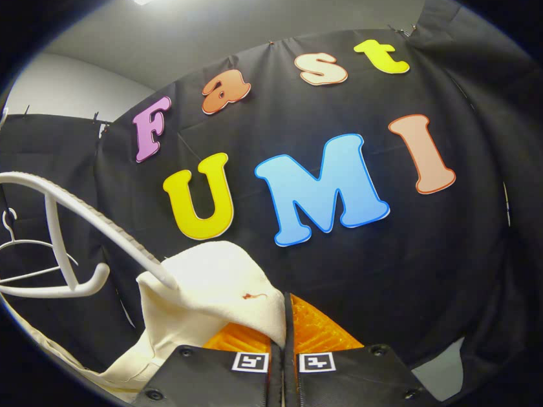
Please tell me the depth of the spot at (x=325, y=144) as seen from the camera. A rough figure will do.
~23 inches
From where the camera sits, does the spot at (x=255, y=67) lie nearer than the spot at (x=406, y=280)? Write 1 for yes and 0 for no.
0
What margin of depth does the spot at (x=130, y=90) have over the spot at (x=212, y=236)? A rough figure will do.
~38 inches
